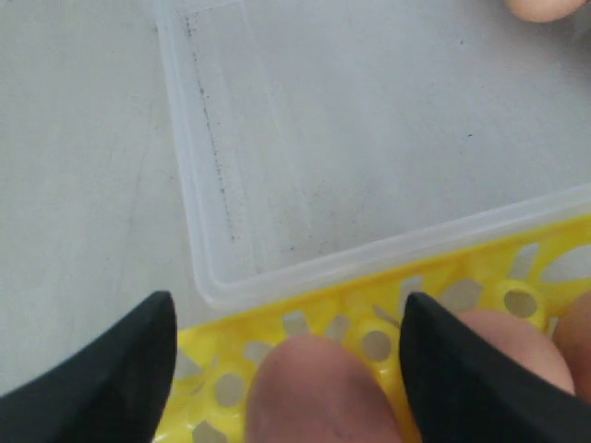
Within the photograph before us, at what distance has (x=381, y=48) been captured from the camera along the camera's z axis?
0.28 meters

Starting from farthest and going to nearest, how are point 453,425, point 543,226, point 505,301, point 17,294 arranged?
point 17,294 > point 543,226 > point 505,301 > point 453,425

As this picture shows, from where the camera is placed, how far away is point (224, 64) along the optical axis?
0.28m

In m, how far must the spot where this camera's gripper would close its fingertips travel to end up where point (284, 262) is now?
0.09

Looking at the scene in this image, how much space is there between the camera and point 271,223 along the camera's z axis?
221mm

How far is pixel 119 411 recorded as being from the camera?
7.8cm

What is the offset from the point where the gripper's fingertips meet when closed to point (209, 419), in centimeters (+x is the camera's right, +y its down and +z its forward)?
(-2.6, 3.7, 2.5)

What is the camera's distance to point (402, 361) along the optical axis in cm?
11.3

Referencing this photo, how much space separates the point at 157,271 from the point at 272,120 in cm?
10.3

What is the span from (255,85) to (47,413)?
0.747ft

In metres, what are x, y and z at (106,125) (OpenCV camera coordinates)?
(-0.110, -0.045, 0.270)

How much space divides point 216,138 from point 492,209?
0.15m

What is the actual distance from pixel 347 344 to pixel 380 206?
8.9cm

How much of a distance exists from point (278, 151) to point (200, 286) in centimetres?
8.2

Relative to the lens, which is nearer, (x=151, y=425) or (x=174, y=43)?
(x=151, y=425)

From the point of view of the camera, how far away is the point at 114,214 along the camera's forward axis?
23.7 cm

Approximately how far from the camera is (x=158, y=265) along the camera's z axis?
0.22 m

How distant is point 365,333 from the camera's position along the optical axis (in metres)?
0.15

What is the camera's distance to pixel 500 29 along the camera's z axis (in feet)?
0.90

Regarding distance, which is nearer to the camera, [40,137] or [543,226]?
[543,226]

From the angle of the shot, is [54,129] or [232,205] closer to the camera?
[232,205]

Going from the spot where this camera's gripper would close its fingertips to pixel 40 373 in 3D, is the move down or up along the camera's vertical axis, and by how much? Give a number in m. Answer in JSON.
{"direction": "down", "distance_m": 0.041}

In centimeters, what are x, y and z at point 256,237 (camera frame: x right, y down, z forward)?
(-1.8, 1.7, 21.8)

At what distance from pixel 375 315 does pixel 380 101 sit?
139 mm

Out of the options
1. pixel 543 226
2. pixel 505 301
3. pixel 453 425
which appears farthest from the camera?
pixel 543 226

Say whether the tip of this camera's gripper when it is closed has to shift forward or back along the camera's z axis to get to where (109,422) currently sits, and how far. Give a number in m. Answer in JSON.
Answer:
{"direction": "back", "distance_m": 0.047}

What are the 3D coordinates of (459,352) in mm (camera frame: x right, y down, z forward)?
(31, 28, 87)
